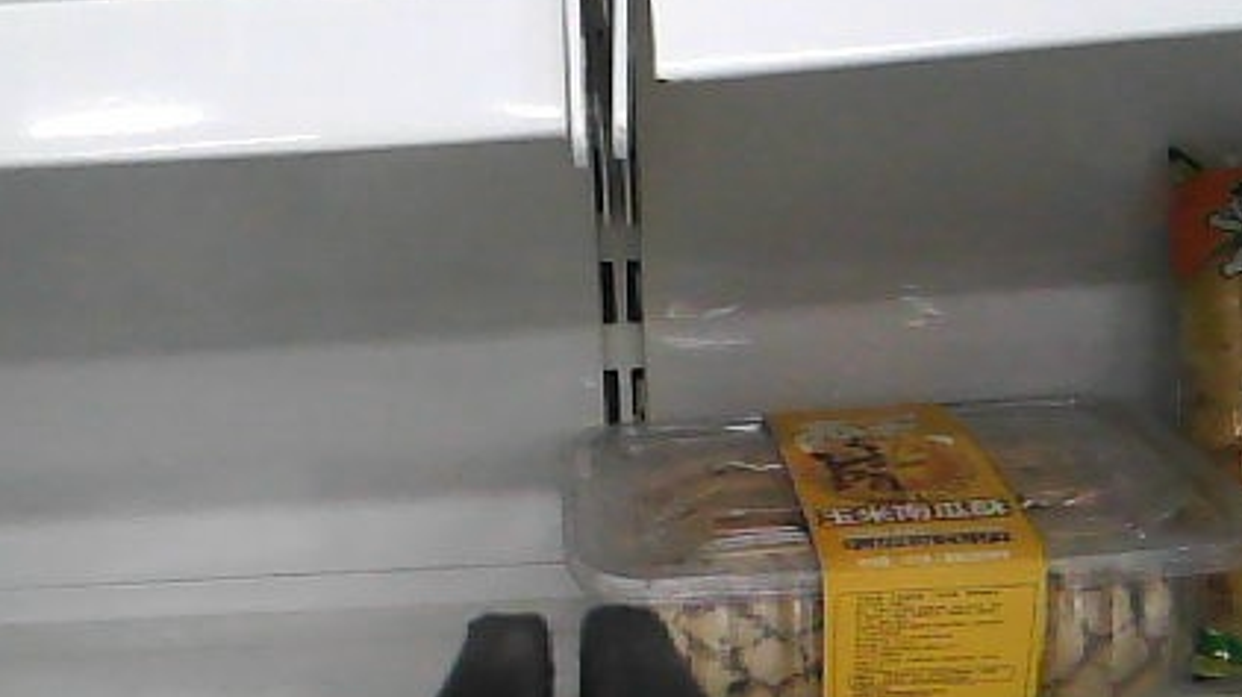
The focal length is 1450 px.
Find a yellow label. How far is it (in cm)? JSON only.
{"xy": [931, 557], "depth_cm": 47.9}
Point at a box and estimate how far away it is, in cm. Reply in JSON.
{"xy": [684, 522], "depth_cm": 52.8}
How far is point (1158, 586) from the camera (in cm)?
49.0
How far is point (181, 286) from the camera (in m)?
0.629
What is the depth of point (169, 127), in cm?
25.0
